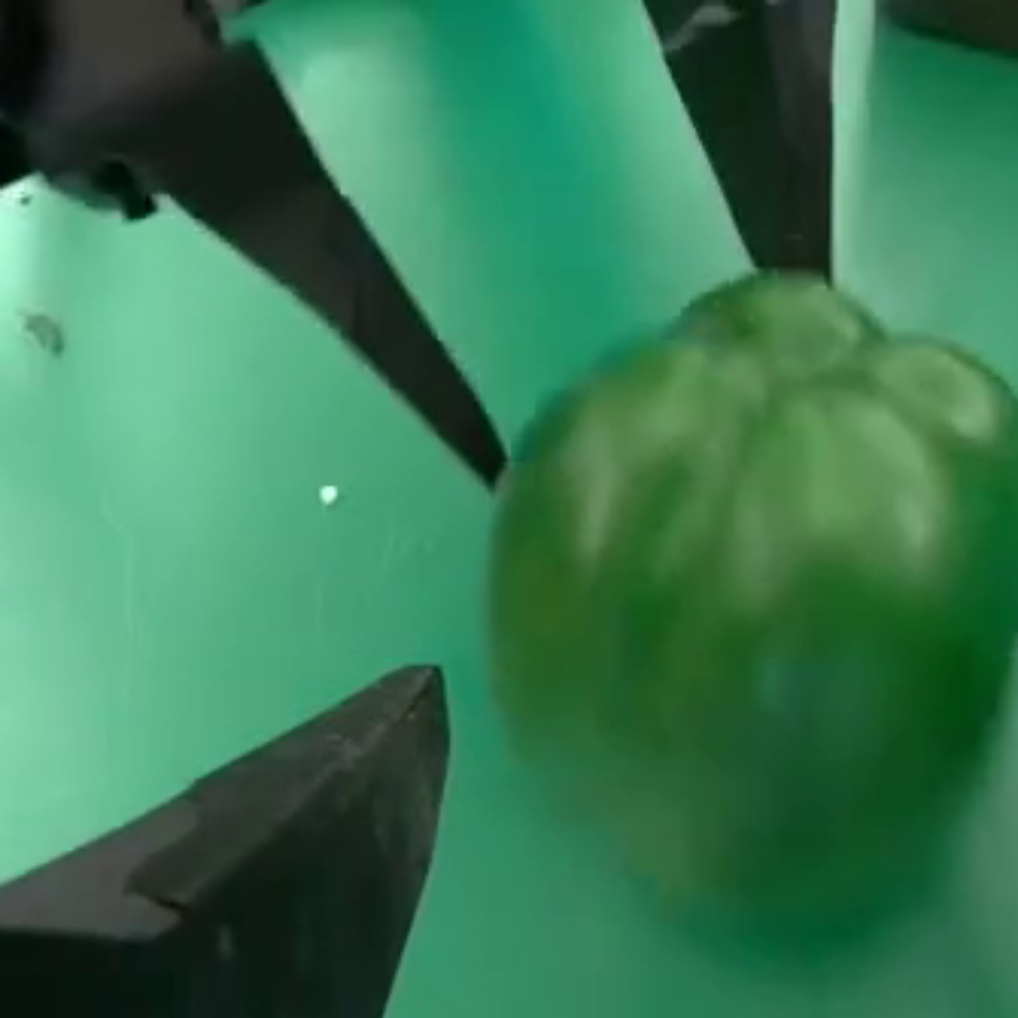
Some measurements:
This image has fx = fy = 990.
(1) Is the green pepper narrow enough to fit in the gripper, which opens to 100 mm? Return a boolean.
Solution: true
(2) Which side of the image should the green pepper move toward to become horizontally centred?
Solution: left
